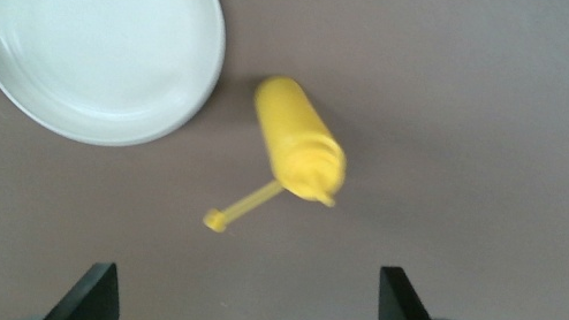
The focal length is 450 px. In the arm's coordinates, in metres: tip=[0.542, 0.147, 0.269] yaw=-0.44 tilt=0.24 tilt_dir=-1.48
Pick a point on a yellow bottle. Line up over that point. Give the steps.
Yellow bottle: at (298, 137)
Where the gripper would land: (231, 85)
Error right in the image ≈ 0.042 m
Error up in the image ≈ -0.004 m
Image right, in the arm's axes = (cos(yaw), sin(yaw)) = (cos(-0.44), sin(-0.44)) = (0.905, -0.426)
Image up, in the arm's axes = (-sin(yaw), cos(yaw)) = (0.426, 0.905)
Move = error right × image right + error up × image up = 0.042 × (0.905, -0.426) + (-0.004) × (0.426, 0.905) = (0.036, -0.022) m
Goal = tip + move = (0.542, 0.147) + (0.036, -0.022) = (0.578, 0.125) m
Distance to move = √(0.036² + (-0.022)²) = 0.042 m
Lined up already (within 0.02 m)? 0.042 ≥ 0.02, so no
